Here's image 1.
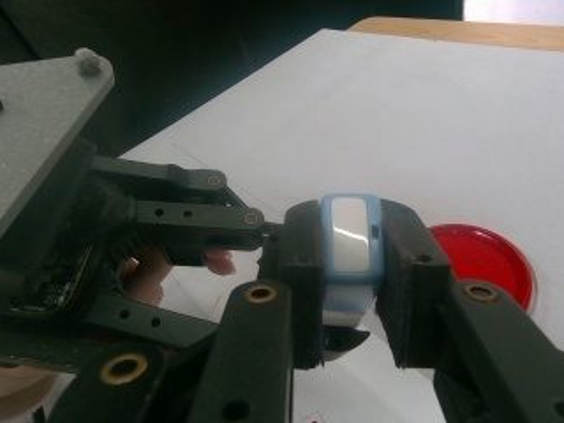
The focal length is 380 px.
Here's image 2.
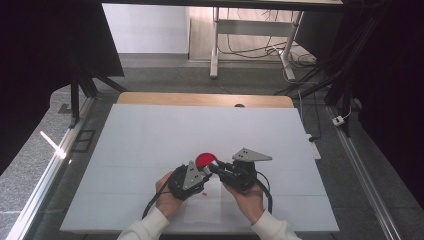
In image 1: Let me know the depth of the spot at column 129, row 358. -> 59 mm
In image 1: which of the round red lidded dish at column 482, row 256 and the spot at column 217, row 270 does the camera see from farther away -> the round red lidded dish at column 482, row 256
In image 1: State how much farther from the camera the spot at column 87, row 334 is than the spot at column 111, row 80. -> 21 mm
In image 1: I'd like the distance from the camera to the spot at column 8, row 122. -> 87 mm
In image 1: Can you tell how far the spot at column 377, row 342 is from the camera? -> 205 mm
